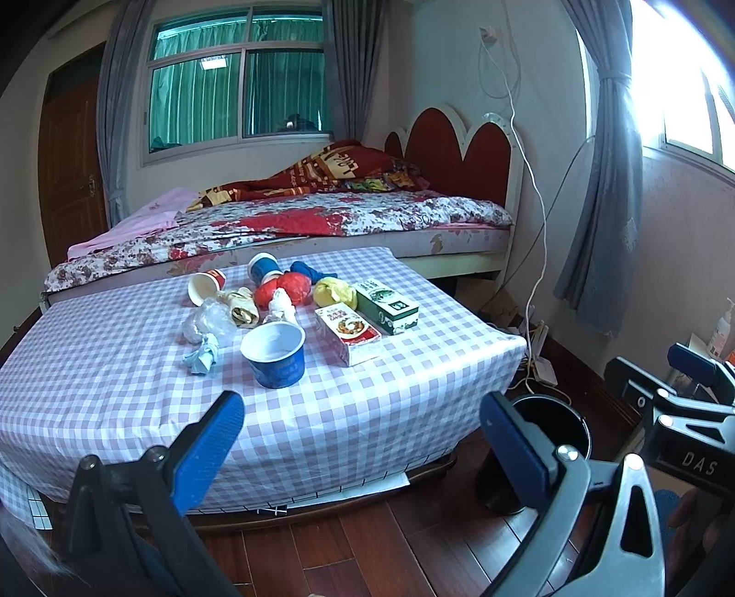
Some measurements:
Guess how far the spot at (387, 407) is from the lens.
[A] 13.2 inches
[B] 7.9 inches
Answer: [A] 13.2 inches
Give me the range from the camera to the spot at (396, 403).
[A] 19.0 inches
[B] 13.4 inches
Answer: [B] 13.4 inches
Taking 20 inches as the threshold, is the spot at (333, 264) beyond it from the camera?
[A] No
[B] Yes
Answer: [B] Yes
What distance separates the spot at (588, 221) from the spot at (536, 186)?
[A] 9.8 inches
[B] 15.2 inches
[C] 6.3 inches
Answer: [B] 15.2 inches
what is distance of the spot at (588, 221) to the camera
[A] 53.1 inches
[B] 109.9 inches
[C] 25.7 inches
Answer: [C] 25.7 inches
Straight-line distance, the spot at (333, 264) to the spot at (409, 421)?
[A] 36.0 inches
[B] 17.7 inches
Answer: [B] 17.7 inches
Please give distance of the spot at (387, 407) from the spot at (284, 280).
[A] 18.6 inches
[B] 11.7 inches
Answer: [B] 11.7 inches
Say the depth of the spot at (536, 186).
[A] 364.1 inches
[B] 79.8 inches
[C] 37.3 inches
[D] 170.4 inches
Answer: [C] 37.3 inches
